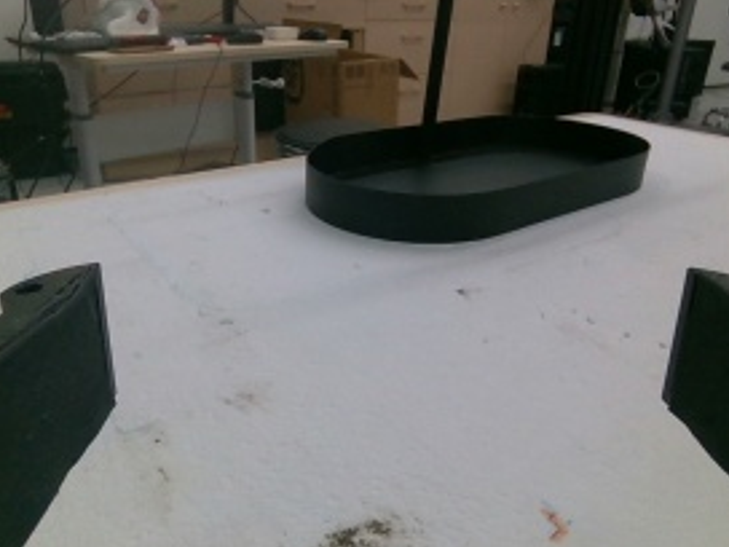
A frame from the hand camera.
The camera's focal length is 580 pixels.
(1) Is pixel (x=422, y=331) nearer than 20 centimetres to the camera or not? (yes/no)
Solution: No
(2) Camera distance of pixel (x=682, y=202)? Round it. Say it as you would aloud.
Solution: Forty-eight centimetres
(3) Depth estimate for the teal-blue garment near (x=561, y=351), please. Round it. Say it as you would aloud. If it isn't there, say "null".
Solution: null
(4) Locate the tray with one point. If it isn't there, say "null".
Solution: (x=478, y=178)
